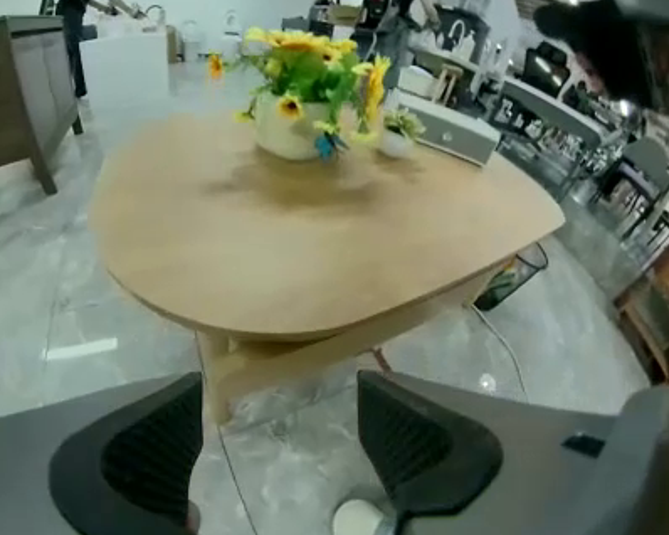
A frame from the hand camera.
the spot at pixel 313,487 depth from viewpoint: 0.43 m
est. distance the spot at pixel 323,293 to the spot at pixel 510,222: 0.36 m
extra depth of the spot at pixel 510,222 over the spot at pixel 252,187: 0.13 m
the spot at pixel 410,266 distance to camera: 0.23 m
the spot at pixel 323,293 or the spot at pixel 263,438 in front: the spot at pixel 323,293
